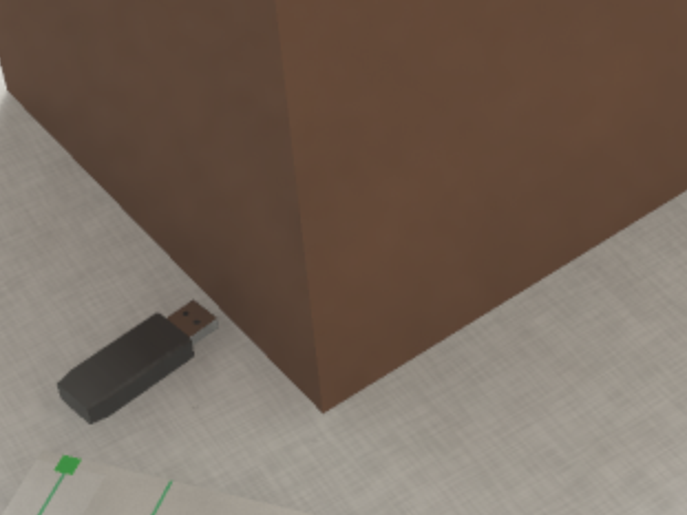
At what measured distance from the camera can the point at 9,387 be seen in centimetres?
49.9

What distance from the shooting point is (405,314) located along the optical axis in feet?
1.573

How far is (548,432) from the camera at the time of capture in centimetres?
47.1

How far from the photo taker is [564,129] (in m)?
0.476

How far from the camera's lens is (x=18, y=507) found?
0.453 meters

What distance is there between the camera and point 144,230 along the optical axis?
1.784 feet

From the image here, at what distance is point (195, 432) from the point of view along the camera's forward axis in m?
0.481

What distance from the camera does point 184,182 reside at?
1.601 feet
